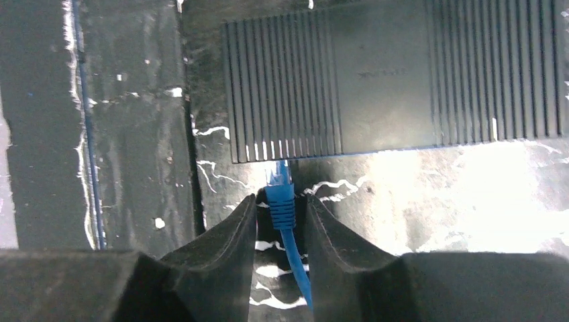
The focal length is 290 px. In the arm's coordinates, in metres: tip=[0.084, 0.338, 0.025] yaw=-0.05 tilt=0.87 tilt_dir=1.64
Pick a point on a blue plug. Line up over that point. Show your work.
Blue plug: at (280, 191)
Going straight down, the gripper lands at: (269, 198)
Offset right in the image ≈ 0.006 m
Offset up in the image ≈ 0.004 m
Image right, in the arm's axes = (cos(yaw), sin(yaw)) = (cos(-0.05), sin(-0.05)) = (0.999, -0.050)
Image up, in the arm's axes = (-sin(yaw), cos(yaw)) = (0.050, 0.999)
Move = offset right × image right + offset up × image up = 0.006 × (0.999, -0.050) + 0.004 × (0.050, 0.999) = (0.006, 0.004) m
Goal = tip + move = (0.084, 0.338) + (0.006, 0.004) = (0.090, 0.342) m
Length of the move = √(0.006² + 0.004²) = 0.007 m
Lined up to begin with (within 0.02 m)? 0.007 < 0.02, so yes
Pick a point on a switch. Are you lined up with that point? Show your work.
Switch: at (396, 80)
Going straight down, the gripper lands at: (269, 198)
Offset right in the image ≈ 0.058 m
Offset up in the image ≈ 0.053 m
Image right, in the arm's axes = (cos(yaw), sin(yaw)) = (cos(-0.05), sin(-0.05)) = (0.999, -0.050)
Image up, in the arm's axes = (-sin(yaw), cos(yaw)) = (0.050, 0.999)
Move = offset right × image right + offset up × image up = 0.058 × (0.999, -0.050) + 0.053 × (0.050, 0.999) = (0.061, 0.050) m
Goal = tip + move = (0.084, 0.338) + (0.061, 0.050) = (0.145, 0.388) m
Length of the move = √(0.061² + 0.050²) = 0.079 m
Lined up (within 0.02 m)? 0.079 ≥ 0.02, so no
